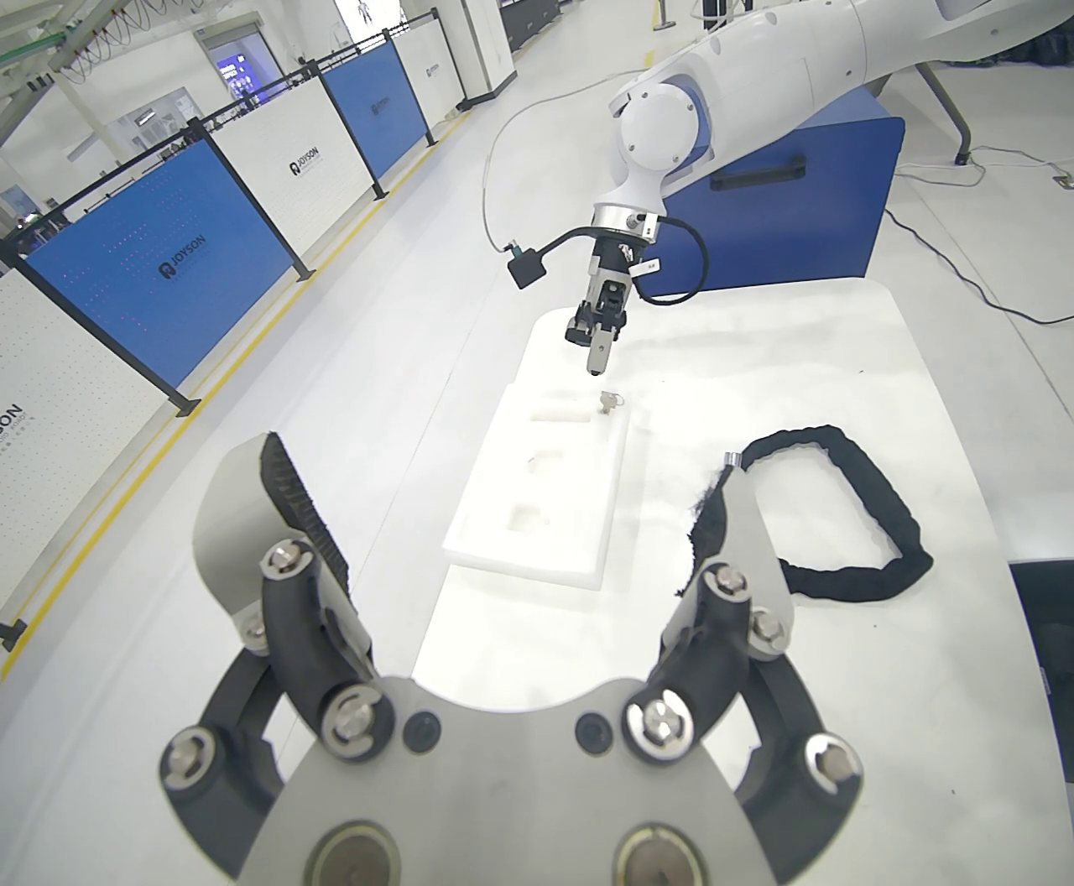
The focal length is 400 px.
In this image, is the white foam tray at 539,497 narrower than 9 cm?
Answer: No.
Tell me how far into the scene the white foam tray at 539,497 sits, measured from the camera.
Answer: 53.3 cm.
